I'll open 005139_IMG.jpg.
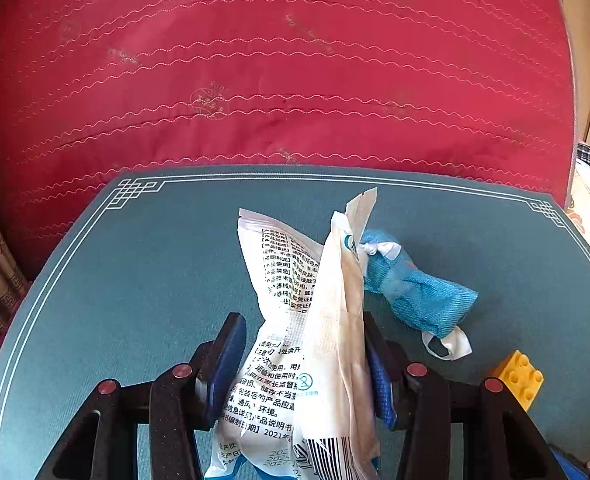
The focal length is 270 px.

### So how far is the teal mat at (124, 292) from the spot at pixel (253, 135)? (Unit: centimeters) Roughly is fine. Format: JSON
{"answer_cm": 32}

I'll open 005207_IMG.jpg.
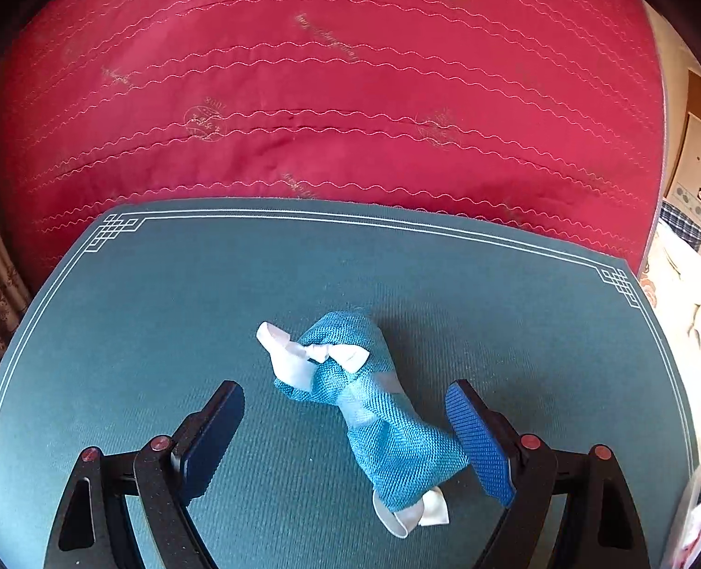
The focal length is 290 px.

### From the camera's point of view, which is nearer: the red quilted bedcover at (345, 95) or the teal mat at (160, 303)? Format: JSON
{"answer": "teal mat"}

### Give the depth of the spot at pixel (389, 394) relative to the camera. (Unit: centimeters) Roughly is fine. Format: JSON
{"answer_cm": 11}

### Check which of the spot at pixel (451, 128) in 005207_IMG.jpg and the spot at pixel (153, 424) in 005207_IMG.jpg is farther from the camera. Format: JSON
{"answer": "spot at pixel (451, 128) in 005207_IMG.jpg"}

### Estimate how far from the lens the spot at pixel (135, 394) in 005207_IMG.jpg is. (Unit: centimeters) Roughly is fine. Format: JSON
{"answer_cm": 13}

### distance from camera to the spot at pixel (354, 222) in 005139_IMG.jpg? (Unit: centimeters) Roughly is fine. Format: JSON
{"answer_cm": 12}

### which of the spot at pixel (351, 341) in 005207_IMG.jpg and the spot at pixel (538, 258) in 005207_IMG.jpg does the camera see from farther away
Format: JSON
{"answer": "spot at pixel (538, 258) in 005207_IMG.jpg"}

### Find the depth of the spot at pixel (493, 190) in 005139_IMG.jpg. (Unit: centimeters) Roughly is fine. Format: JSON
{"answer_cm": 33}

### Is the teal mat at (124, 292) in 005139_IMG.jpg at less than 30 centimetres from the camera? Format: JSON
{"answer": true}

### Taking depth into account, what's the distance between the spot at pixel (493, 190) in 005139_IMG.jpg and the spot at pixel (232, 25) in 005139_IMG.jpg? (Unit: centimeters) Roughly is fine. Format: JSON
{"answer_cm": 48}

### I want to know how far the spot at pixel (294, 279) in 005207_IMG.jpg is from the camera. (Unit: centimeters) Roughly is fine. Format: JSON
{"answer_cm": 21}

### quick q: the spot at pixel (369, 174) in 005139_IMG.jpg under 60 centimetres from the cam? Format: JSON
{"answer": true}

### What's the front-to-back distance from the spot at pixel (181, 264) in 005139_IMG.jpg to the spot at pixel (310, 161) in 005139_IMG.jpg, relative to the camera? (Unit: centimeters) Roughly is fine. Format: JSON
{"answer_cm": 22}

